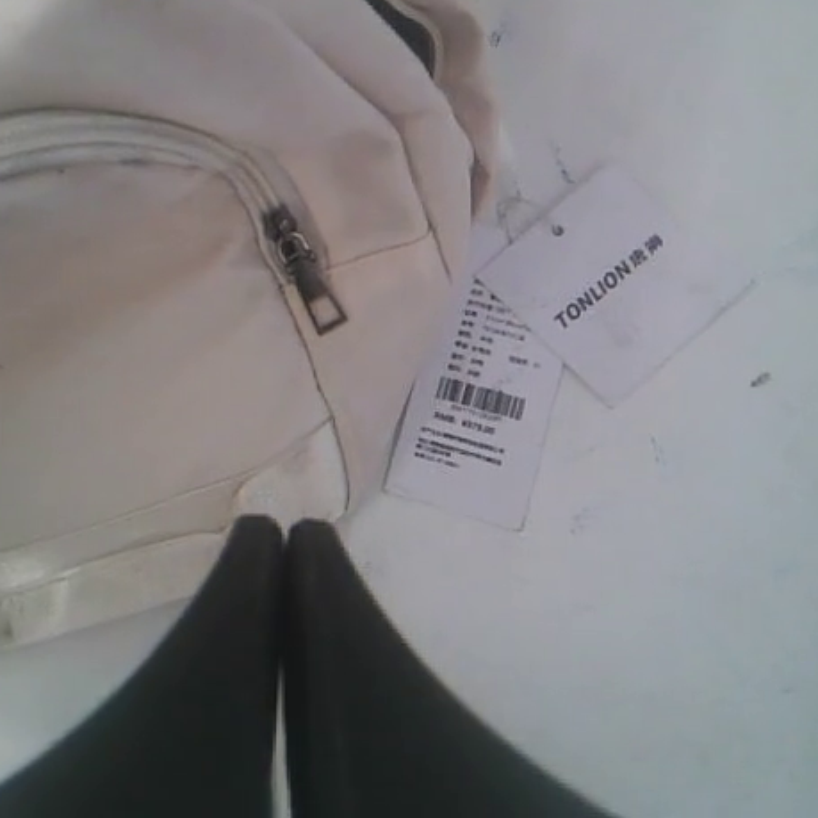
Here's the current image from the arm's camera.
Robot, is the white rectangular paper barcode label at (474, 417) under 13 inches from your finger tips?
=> Yep
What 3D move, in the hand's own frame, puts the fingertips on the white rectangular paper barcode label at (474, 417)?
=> 2.8 inches right, 2.3 inches down, 7.2 inches forward
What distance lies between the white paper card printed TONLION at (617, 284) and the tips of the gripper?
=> Approximately 9.4 inches
